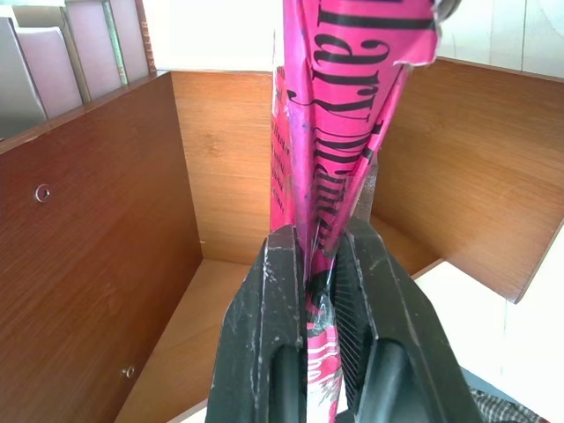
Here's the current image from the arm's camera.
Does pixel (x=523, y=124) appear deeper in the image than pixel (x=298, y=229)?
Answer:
Yes.
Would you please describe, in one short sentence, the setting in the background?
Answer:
There is an open brown wooden box or drawer-like compartment with white surfaces around it.
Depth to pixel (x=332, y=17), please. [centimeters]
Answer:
5.5 centimeters.
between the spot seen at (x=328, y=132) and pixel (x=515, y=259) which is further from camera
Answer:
Pixel (x=515, y=259).
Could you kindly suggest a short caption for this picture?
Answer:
Gripper holding a bright pink printed wrapper
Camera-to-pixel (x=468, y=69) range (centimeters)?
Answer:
25.0 centimeters.
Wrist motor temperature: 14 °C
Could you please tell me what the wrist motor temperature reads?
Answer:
14 °C
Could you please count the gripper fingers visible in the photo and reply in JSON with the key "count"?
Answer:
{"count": 2}
